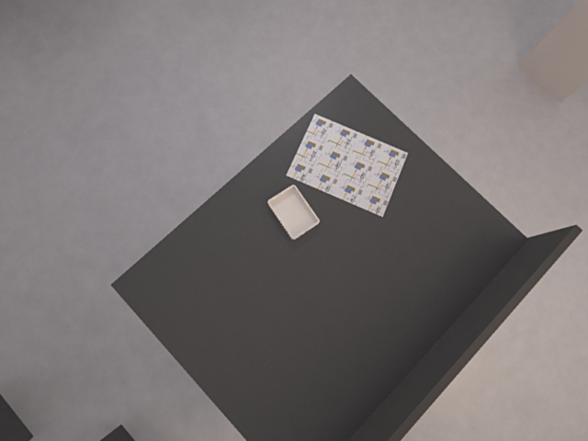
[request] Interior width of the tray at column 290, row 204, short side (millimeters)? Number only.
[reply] 84
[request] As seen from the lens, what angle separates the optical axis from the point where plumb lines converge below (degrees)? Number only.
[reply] 12
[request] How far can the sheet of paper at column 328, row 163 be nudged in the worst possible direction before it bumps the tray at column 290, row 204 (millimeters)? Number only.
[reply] 23
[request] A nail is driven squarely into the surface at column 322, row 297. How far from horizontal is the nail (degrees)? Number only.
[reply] 90
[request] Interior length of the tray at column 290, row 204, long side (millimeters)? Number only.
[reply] 122
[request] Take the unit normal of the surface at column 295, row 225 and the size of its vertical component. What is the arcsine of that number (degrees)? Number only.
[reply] 90
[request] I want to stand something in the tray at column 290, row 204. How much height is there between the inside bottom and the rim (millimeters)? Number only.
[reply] 13
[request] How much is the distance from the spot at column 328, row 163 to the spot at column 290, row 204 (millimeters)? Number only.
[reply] 164
